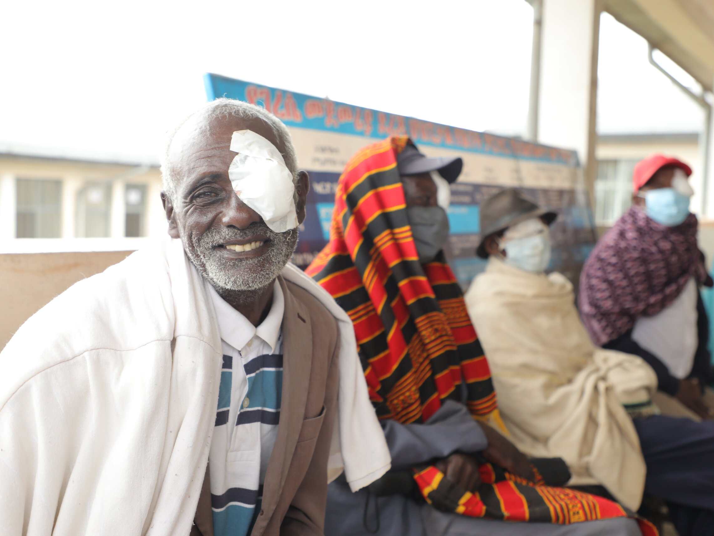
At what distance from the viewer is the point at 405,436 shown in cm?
166

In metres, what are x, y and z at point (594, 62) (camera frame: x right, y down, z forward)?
(2.05, -1.78, 4.65)

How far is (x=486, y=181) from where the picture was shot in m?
3.73

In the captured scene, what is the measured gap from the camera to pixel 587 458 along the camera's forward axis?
2180 mm

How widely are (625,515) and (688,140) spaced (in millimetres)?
13714

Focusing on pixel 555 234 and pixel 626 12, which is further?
pixel 626 12

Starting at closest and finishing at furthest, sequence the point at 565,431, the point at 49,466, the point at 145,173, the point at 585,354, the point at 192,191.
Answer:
the point at 49,466 < the point at 192,191 < the point at 565,431 < the point at 585,354 < the point at 145,173

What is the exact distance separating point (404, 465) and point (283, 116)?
1570 millimetres

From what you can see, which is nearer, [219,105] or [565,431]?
[219,105]

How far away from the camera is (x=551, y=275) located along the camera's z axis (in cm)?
284

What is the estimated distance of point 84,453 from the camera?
3.13ft

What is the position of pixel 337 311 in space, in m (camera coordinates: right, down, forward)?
(-0.05, 0.12, 1.49)

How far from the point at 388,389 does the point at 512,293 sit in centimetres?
95

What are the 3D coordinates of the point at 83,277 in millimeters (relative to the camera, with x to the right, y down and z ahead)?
(-825, 27, 1648)

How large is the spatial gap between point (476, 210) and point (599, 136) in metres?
11.4

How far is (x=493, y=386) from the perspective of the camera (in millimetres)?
2247

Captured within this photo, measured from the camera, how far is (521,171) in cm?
410

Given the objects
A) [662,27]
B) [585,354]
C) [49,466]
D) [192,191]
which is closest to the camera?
[49,466]

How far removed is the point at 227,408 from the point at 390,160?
1.08 m

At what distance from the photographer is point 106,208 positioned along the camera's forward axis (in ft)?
17.2

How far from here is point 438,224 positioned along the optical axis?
2013 millimetres

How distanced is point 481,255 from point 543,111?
2.98 m

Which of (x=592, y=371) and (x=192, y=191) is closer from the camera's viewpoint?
(x=192, y=191)
